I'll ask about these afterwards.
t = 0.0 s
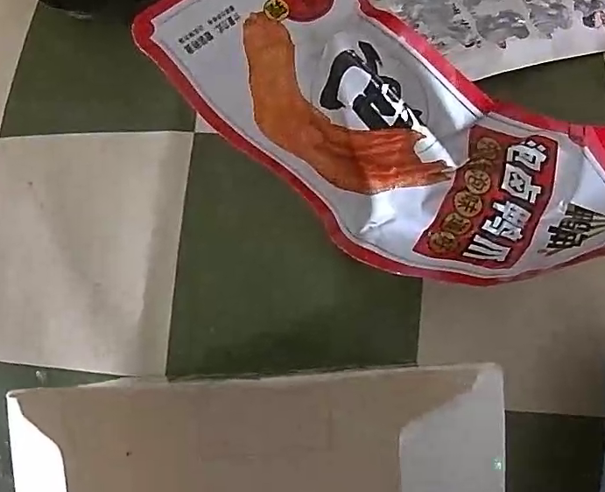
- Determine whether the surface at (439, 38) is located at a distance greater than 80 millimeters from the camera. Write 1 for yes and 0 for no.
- 1
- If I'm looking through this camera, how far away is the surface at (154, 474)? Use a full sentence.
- Seen from the camera, the surface at (154, 474) lies at a depth of 76 millimeters.
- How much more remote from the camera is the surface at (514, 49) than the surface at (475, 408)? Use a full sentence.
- Taking the surface at (475, 408) as the reference, the surface at (514, 49) is farther away by 92 millimeters.
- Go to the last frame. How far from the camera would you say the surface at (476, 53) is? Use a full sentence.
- From the lens, the surface at (476, 53) is about 173 millimeters away.
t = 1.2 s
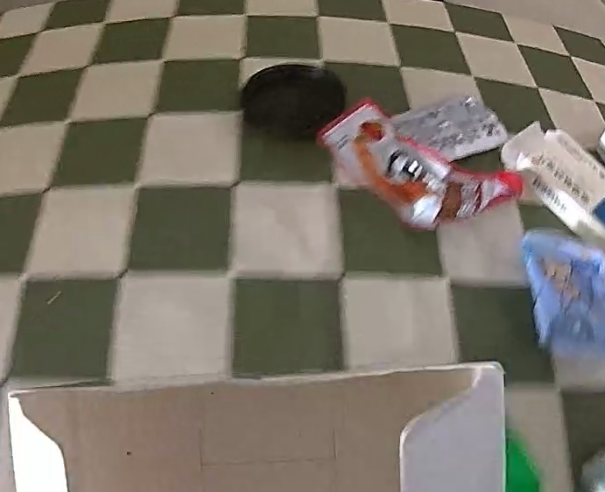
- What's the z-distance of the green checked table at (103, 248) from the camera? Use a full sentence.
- From the viewpoint of this photo, the green checked table at (103, 248) is 365 millimeters away.
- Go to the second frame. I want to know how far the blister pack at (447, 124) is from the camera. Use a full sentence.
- The camera's distance to the blister pack at (447, 124) comes out to 455 millimeters.
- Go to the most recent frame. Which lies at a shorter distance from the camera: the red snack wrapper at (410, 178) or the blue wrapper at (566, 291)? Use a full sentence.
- When the red snack wrapper at (410, 178) and the blue wrapper at (566, 291) are compared by distance to the camera, the closer is the blue wrapper.
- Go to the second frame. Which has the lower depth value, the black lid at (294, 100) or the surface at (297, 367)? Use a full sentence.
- Out of the black lid at (294, 100) and the surface at (297, 367), closest to the camera is the surface at (297, 367).
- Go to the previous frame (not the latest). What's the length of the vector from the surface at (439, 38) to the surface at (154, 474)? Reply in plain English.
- Straight-line distance, the surface at (439, 38) to the surface at (154, 474): 163 millimeters.
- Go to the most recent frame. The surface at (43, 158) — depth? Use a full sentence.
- Along the camera's viewing axis, the surface at (43, 158) is 409 millimeters out.
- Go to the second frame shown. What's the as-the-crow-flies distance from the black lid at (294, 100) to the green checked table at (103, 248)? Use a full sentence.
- A string stretched from the black lid at (294, 100) to the green checked table at (103, 248) would measure 197 millimeters.
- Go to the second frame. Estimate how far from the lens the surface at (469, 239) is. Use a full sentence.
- Seen from the camera, the surface at (469, 239) lies at a depth of 395 millimeters.
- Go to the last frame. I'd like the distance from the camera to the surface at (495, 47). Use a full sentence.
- Looking through the camera, the surface at (495, 47) is about 546 millimeters away.
